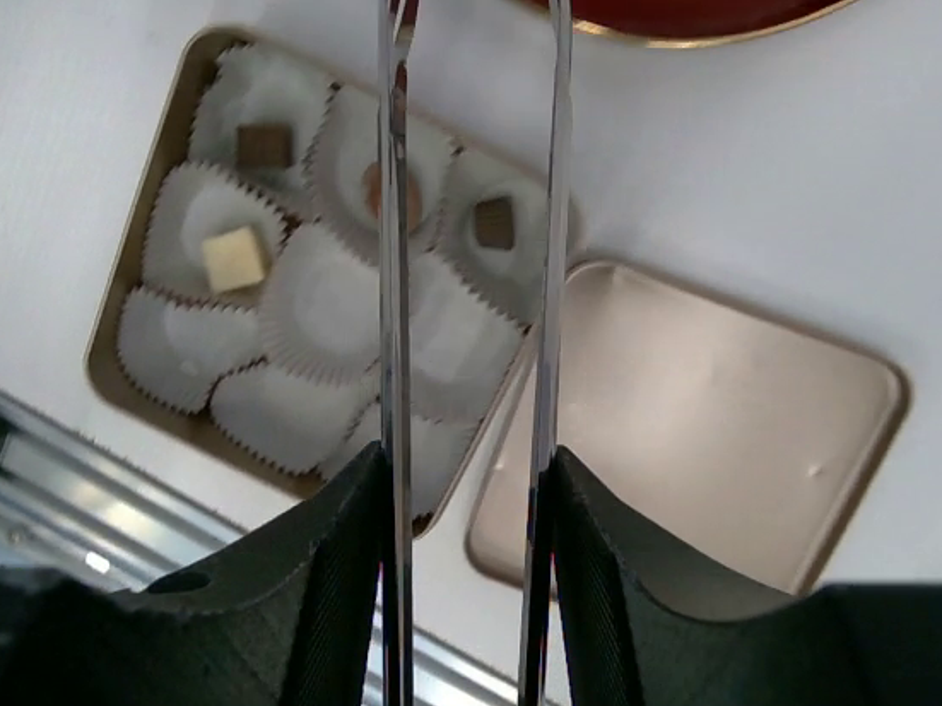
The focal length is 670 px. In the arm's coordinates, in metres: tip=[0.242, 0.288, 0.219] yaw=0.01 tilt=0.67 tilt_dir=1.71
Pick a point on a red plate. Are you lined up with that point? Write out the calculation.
Red plate: pixel (657, 4)
Going straight down, the gripper lands at: (511, 336)
Offset right in the image ≈ 0.061 m
Offset up in the image ≈ 0.149 m
Image right, in the arm's axes = (cos(yaw), sin(yaw)) = (cos(0.01), sin(0.01)) = (1.000, 0.010)
Image up, in the arm's axes = (-sin(yaw), cos(yaw)) = (-0.010, 1.000)
Move = offset right · image right + offset up · image up = 0.061 · (1.000, 0.010) + 0.149 · (-0.010, 1.000) = (0.060, 0.150) m
New position = tip + move = (0.242, 0.288) + (0.060, 0.150) = (0.302, 0.438) m
Length of the move = √(0.060² + 0.150²) = 0.162 m
Lined up (within 0.02 m)? 0.162 ≥ 0.02, so no
